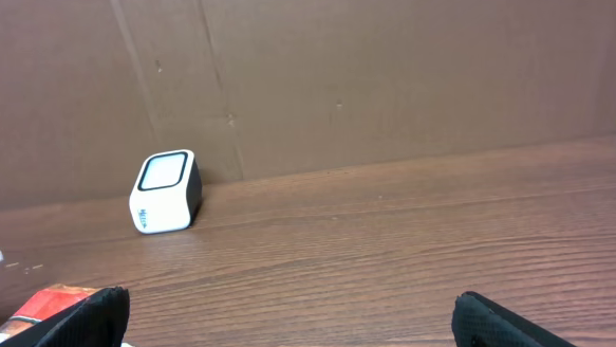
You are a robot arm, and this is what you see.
I need to move sideways to line up with the white barcode scanner, and the move is 18.7 cm to the left.
Looking down the gripper's axis, the fingertips are behind the white barcode scanner by 37.6 cm.
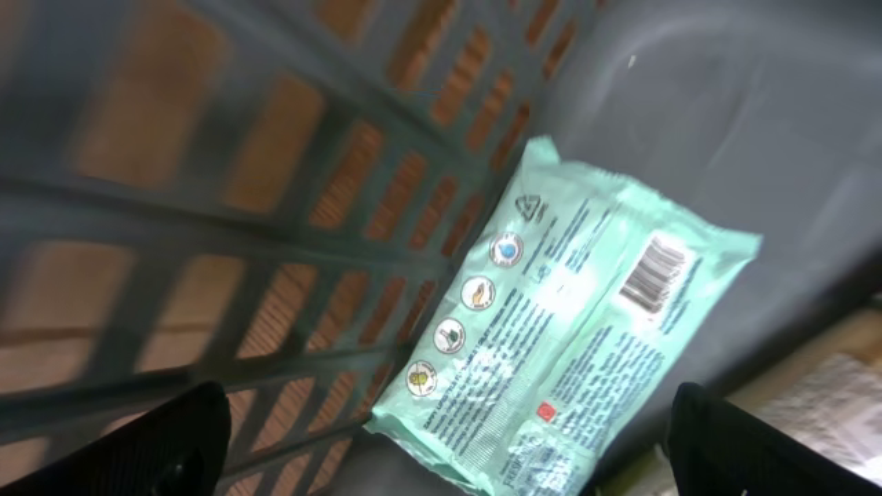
I need to move sideways to line up with the pale green soft plastic packet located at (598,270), and the move is 5.3 cm to the right.
Looking down the gripper's axis, the fingertips are behind the pale green soft plastic packet by 6.2 cm.
